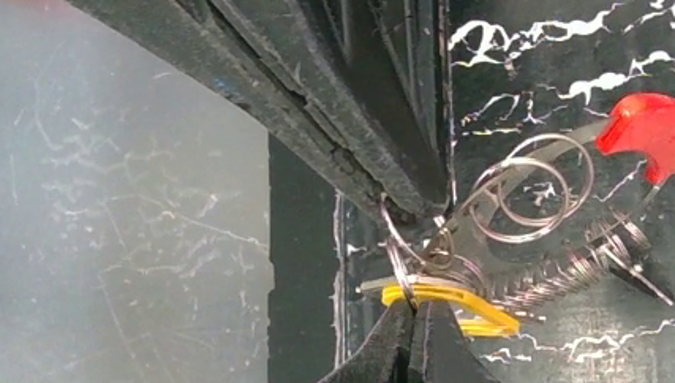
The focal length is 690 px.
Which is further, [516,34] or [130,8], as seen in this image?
[516,34]

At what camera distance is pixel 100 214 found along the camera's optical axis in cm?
54.4

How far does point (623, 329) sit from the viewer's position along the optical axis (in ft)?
1.016

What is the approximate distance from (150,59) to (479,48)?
0.876 ft

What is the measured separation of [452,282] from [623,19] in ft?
0.818

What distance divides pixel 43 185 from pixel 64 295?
0.095 metres

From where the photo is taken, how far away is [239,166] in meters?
0.470

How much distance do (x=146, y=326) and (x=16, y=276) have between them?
15.6cm

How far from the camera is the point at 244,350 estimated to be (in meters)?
0.440

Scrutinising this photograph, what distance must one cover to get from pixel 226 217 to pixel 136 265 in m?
0.088

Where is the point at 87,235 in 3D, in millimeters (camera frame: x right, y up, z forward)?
(-182, -34, 548)

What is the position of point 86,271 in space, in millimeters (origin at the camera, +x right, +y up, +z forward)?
(-182, -60, 542)

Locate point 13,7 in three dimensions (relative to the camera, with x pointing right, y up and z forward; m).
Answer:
(-0.276, 0.158, 0.658)

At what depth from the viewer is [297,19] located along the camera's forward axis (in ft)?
0.417

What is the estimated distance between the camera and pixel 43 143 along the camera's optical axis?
600 millimetres

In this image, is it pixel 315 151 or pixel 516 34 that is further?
pixel 516 34

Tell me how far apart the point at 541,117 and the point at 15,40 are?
488 millimetres

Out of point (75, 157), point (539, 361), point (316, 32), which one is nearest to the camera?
point (316, 32)

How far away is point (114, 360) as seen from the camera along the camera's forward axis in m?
0.507

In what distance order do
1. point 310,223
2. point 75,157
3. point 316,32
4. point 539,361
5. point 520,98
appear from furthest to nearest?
1. point 75,157
2. point 310,223
3. point 520,98
4. point 539,361
5. point 316,32

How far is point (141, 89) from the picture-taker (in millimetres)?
542

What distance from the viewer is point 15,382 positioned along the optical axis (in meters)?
0.568

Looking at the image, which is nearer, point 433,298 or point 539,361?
point 433,298
